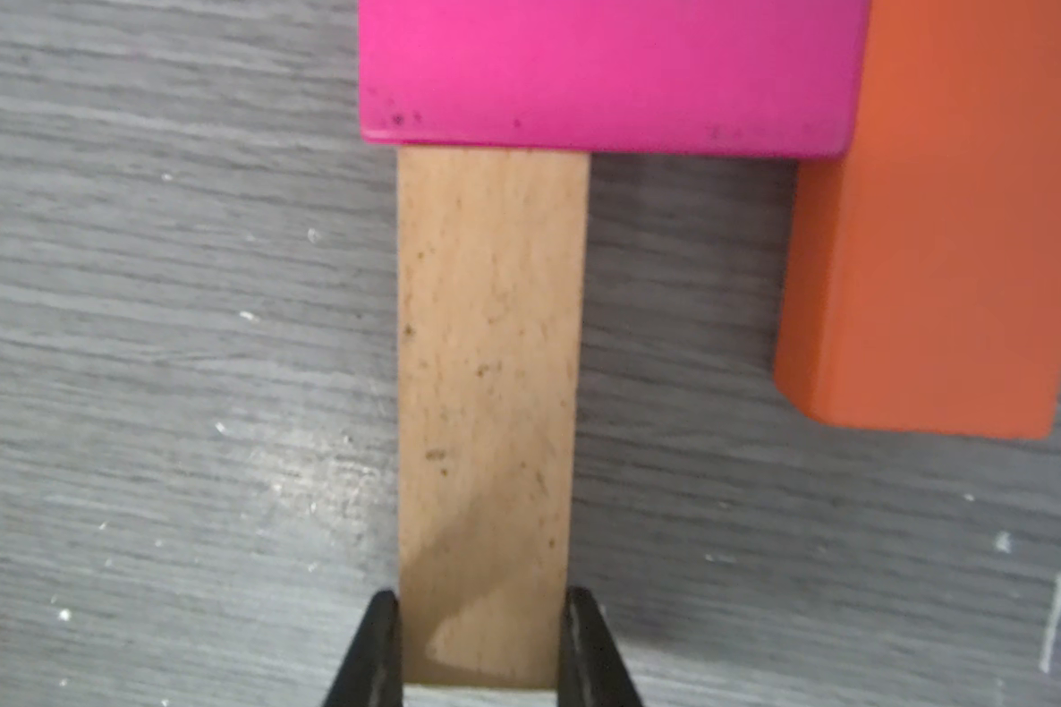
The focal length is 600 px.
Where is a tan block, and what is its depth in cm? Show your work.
Location: (488, 385)
Opposite edges: (475, 687), (493, 148)
Apparent size = √((493 - 475)² + (687 - 148)²) = 539 px
Physical size ≈ 6.9 cm
Depth = focal length × physical size / apparent size = 600 × 6.9 / 539 = 7.7 cm
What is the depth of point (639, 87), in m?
0.071
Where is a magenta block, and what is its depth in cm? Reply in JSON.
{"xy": [618, 13], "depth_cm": 7.0}
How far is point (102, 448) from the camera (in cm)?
10.5
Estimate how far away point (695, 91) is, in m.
0.071
